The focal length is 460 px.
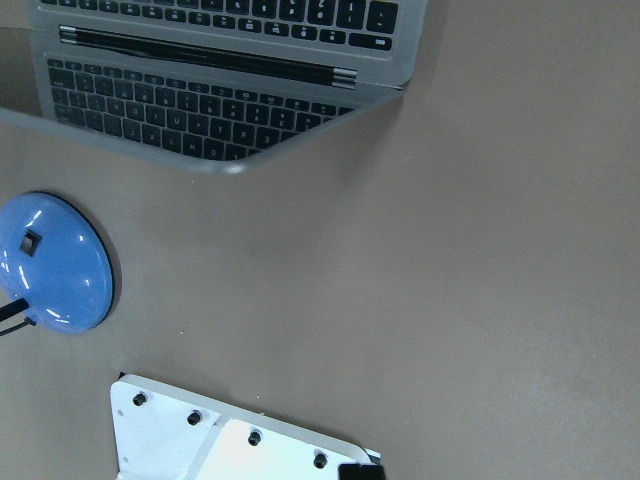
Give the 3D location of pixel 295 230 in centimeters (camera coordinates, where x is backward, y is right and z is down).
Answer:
(-34.2, -1.9, -0.6)

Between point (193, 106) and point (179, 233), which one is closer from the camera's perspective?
point (193, 106)

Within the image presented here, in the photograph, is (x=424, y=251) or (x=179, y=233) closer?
(x=424, y=251)

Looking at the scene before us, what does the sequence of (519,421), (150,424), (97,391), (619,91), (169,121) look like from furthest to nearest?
(97,391) > (150,424) > (519,421) > (619,91) > (169,121)

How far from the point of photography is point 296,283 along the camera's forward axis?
356mm

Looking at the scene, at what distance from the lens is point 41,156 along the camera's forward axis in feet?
1.332

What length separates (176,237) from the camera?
1.254 feet

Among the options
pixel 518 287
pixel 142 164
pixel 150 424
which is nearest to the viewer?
pixel 518 287

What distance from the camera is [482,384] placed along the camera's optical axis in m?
0.328

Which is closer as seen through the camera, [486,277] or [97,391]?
[486,277]

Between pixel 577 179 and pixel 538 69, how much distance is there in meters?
0.067

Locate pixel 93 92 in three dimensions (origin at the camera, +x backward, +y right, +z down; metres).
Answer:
(-0.196, -0.097, -0.062)

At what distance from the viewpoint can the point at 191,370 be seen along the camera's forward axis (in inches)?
16.65

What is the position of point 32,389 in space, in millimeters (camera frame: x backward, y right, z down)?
(-520, -326, 170)

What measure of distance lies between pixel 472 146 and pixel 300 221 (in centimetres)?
12.9

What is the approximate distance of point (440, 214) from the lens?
0.989ft

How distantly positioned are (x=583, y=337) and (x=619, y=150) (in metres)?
0.118

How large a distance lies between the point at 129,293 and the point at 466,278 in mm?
294

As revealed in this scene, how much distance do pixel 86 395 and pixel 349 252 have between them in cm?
34.7

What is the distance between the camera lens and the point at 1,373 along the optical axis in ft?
1.745

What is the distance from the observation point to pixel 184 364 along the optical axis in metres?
0.424

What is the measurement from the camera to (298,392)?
1.272ft

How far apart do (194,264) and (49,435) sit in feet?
1.092
